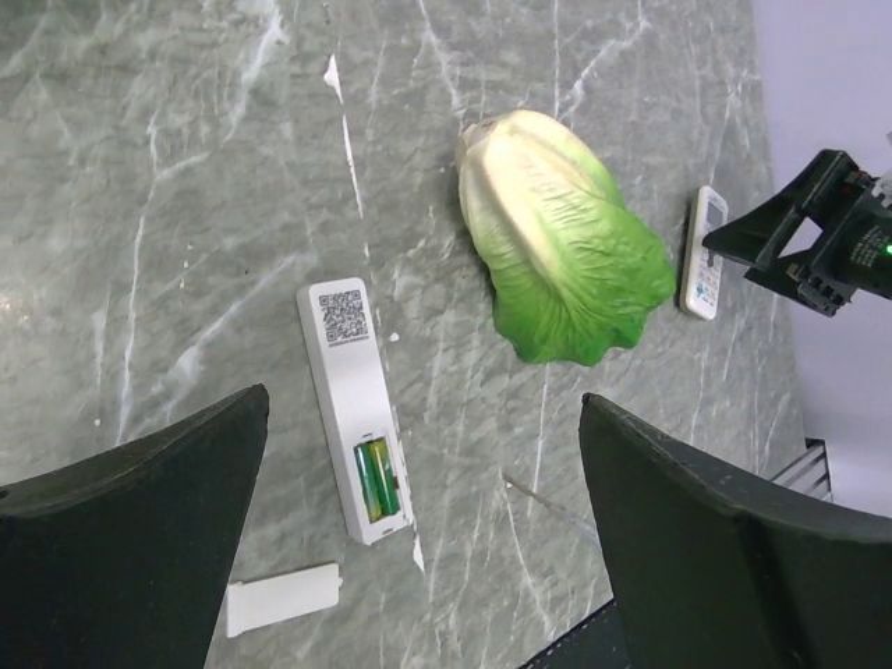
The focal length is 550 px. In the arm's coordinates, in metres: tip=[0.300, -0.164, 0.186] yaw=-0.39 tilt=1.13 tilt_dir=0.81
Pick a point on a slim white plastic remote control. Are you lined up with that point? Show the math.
Slim white plastic remote control: at (351, 410)
Where the gripper would land, going straight down: (238, 401)
Gap right in the picture ≈ 0.057 m
Gap up in the picture ≈ -0.004 m
Picture right, in the arm's axes = (cos(yaw), sin(yaw)) = (cos(-0.39), sin(-0.39)) = (0.925, -0.380)
Picture up, in the arm's axes = (-sin(yaw), cos(yaw)) = (0.380, 0.925)
Move = gap right * picture right + gap up * picture up = 0.057 * (0.925, -0.380) + (-0.004) * (0.380, 0.925) = (0.051, -0.025) m
New position = tip + move = (0.300, -0.164) + (0.051, -0.025) = (0.351, -0.189) m
Distance to move = sqrt(0.051^2 + (-0.025)^2) = 0.057 m
Lined up (within 0.02 m)? 0.057 >= 0.02, so no
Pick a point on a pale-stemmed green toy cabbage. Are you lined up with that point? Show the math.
Pale-stemmed green toy cabbage: at (565, 237)
Where the gripper would land, going straight down: (238, 401)
Gap right in the picture ≈ 0.162 m
Gap up in the picture ≈ 0.099 m
Picture right, in the arm's axes = (cos(yaw), sin(yaw)) = (cos(-0.39), sin(-0.39)) = (0.925, -0.380)
Picture up, in the arm's axes = (-sin(yaw), cos(yaw)) = (0.380, 0.925)
Move = gap right * picture right + gap up * picture up = 0.162 * (0.925, -0.380) + 0.099 * (0.380, 0.925) = (0.187, 0.030) m
New position = tip + move = (0.300, -0.164) + (0.187, 0.030) = (0.487, -0.134) m
Distance to move = sqrt(0.187^2 + 0.030^2) = 0.189 m
Lined up (within 0.02 m)? 0.189 >= 0.02, so no
